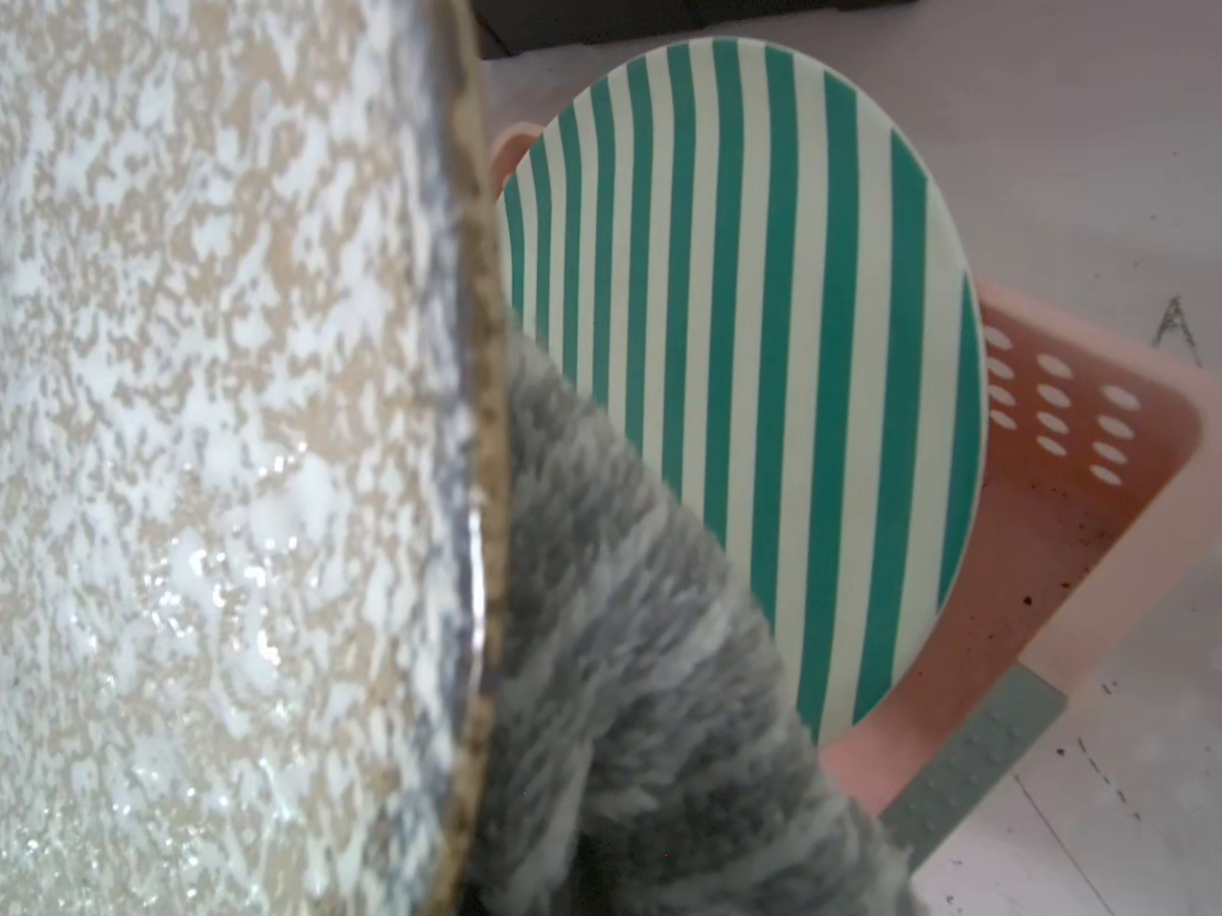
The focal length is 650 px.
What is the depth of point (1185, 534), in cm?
12.5
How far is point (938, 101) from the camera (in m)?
0.265
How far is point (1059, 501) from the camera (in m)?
0.203
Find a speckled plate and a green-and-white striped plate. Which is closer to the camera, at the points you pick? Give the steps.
Speckled plate: at (135, 405), depth ≈ 10.2 cm
Green-and-white striped plate: at (736, 274), depth ≈ 21.3 cm
Comparison: 10.2 < 21.3
Closer to the camera: speckled plate
